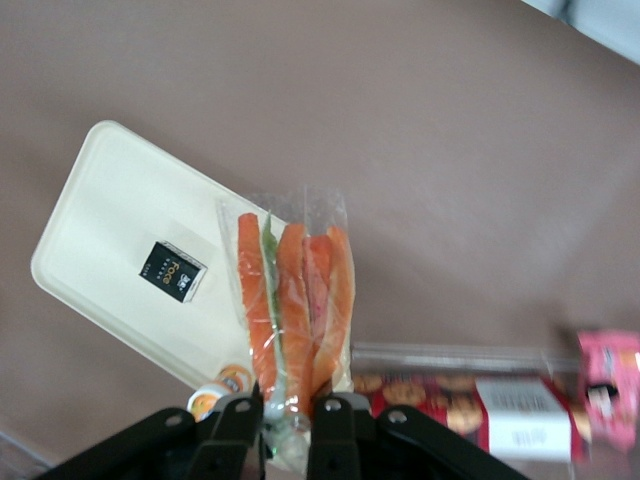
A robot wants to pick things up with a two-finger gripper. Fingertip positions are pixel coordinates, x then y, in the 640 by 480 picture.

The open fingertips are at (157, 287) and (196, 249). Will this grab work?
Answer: Yes

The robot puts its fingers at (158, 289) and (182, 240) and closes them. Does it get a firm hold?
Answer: Yes

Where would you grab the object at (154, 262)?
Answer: [[176, 302], [195, 246]]

